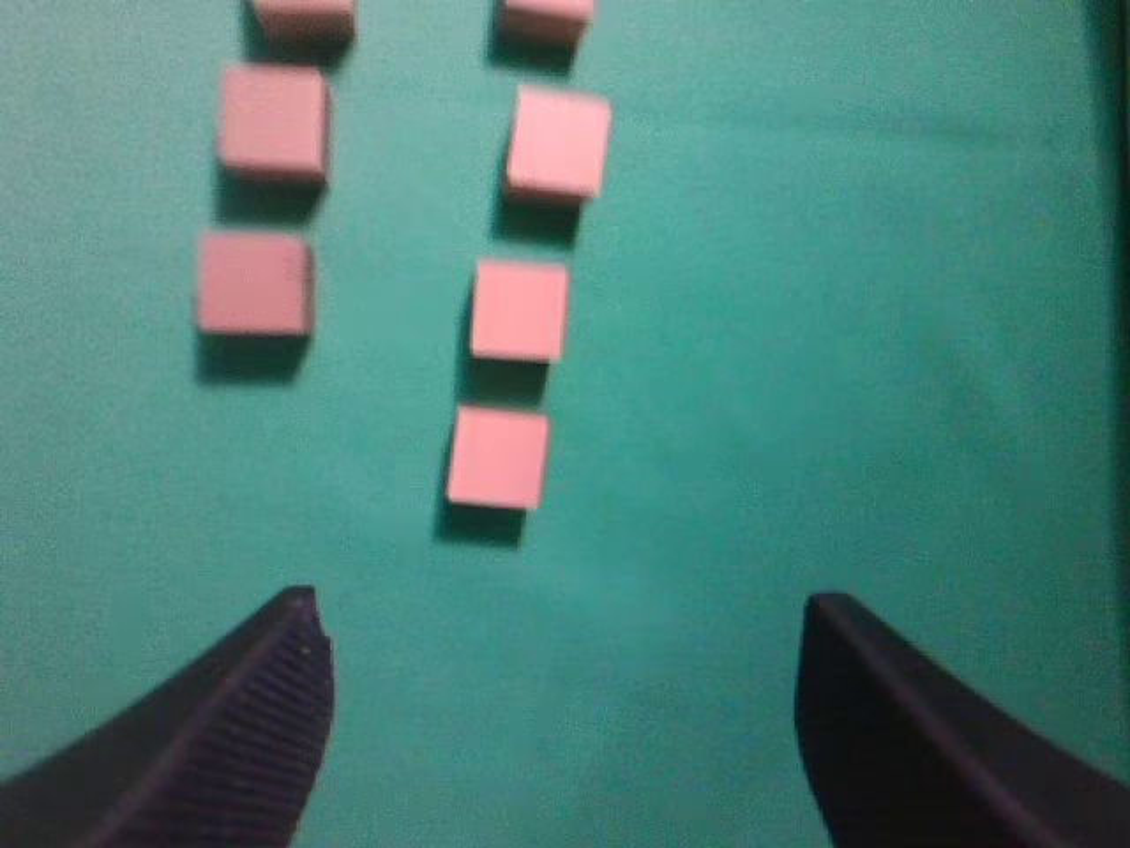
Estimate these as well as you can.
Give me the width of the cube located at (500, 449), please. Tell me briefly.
A gripper closing on the cube located at (500, 449) needs an opening of about 3.0 centimetres.

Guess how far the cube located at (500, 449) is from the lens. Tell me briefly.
The cube located at (500, 449) lies at roughly 28.4 centimetres from the camera.

